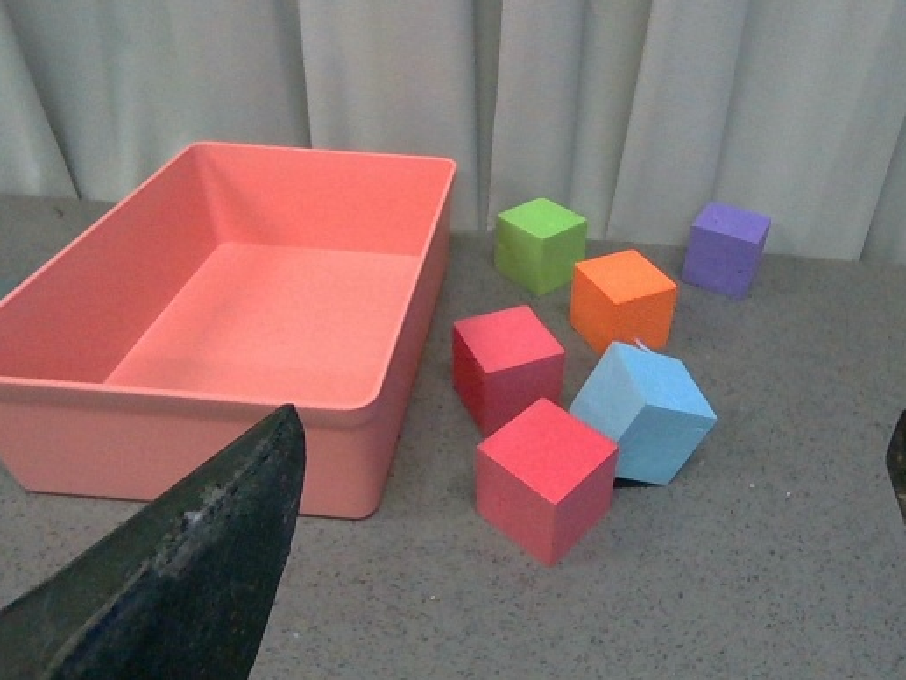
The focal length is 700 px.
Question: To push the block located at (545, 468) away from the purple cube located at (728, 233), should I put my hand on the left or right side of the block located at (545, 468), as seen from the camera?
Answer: Right.

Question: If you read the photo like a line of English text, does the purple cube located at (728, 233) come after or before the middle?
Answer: After.

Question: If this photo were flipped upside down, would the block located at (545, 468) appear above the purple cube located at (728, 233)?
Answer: Yes.

